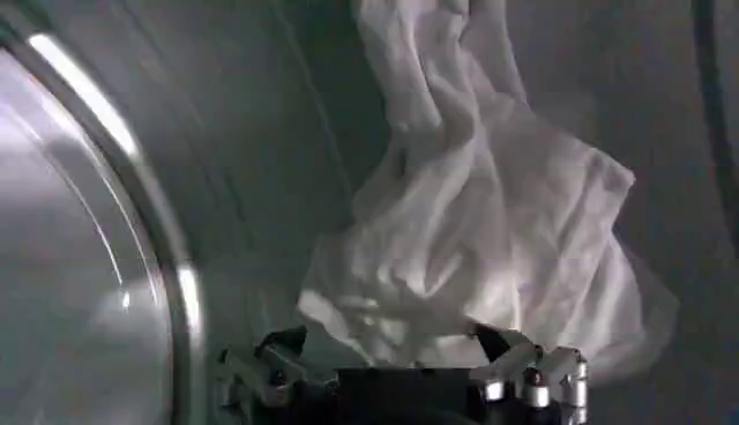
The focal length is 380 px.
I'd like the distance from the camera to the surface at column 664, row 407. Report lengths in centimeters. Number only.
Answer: 26.3
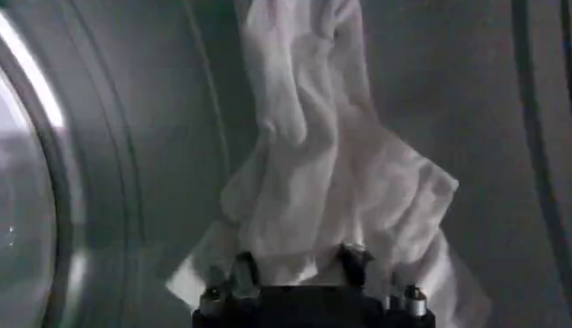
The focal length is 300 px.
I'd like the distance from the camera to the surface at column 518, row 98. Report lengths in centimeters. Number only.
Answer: 22.5
